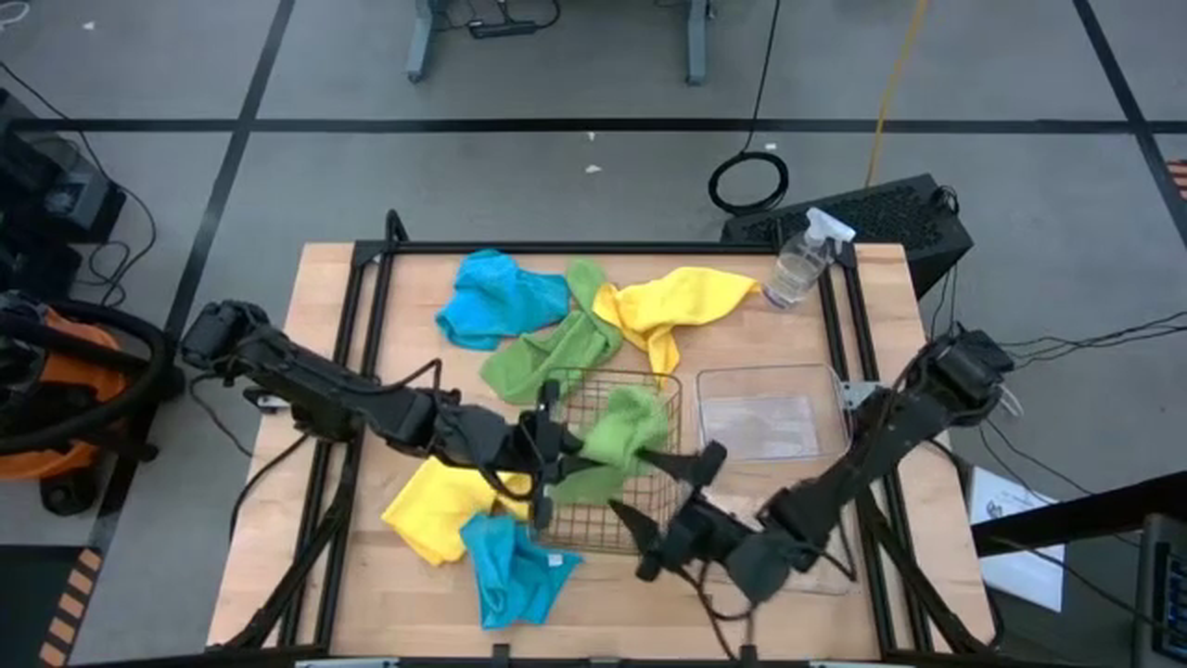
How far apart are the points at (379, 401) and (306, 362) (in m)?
0.09
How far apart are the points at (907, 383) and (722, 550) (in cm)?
28.5
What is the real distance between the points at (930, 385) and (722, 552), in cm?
31.5
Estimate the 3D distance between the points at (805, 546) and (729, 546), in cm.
8.5
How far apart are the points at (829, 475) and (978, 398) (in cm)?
18.1
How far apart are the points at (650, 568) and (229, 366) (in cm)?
53.8
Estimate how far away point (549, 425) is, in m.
0.67
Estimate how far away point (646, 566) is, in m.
0.71
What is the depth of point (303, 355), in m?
0.66
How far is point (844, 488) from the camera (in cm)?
65.8
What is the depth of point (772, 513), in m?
0.68
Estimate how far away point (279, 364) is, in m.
0.65
